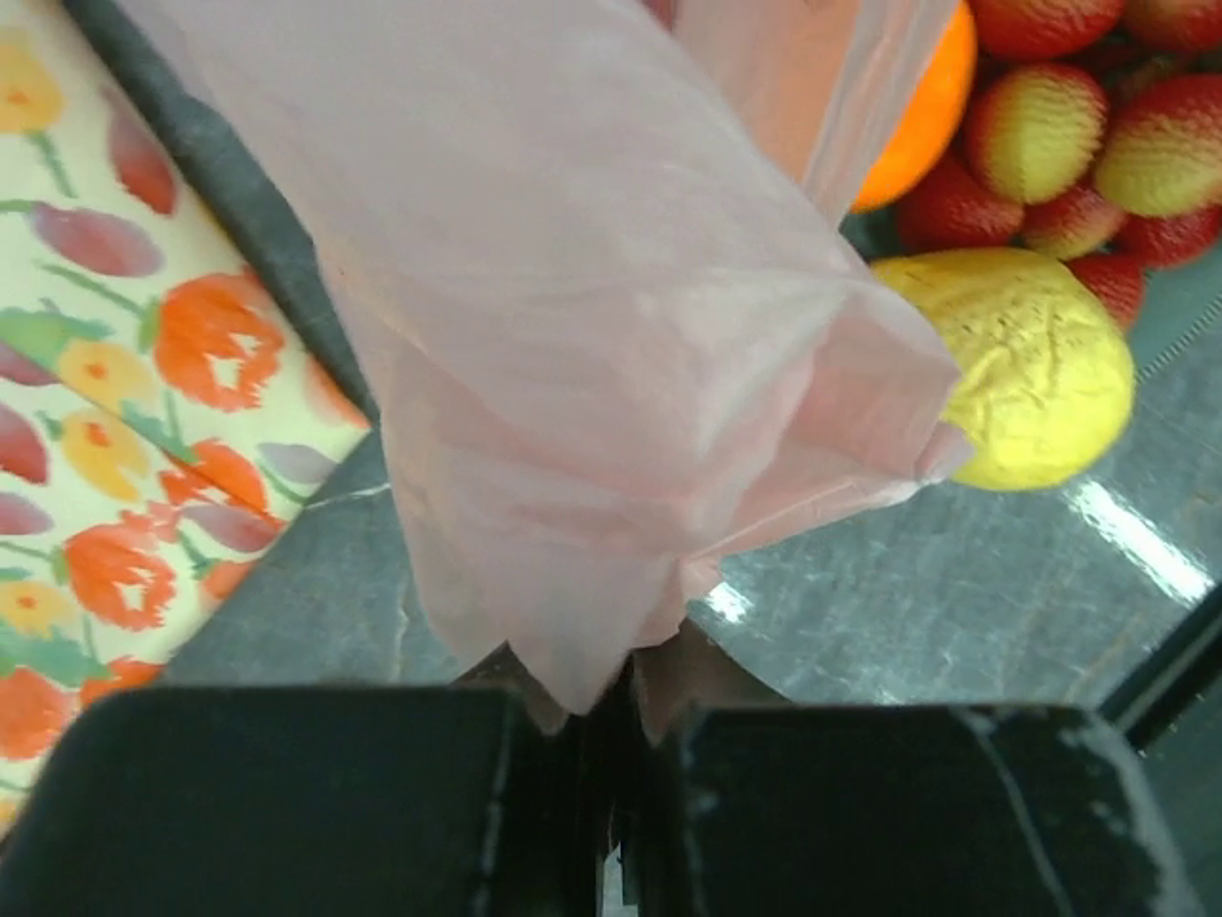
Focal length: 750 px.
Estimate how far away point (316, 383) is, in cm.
25.7
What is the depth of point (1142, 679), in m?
0.338
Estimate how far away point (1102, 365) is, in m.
0.206
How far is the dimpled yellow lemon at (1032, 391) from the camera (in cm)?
22.0
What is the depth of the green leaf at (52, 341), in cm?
24.1
